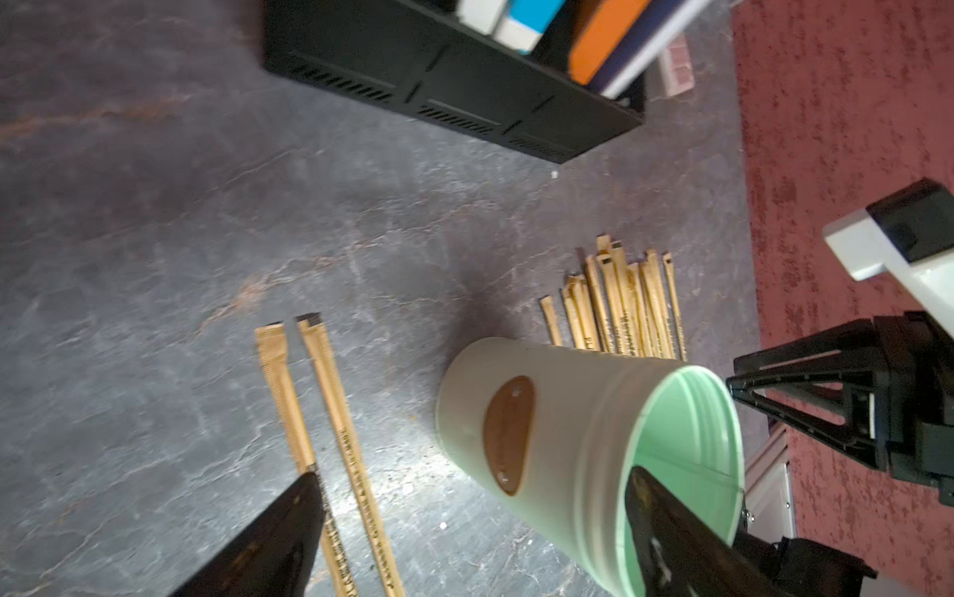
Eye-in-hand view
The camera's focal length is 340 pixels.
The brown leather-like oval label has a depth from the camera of 18.4cm.
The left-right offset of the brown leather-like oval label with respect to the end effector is 1.9cm to the right.
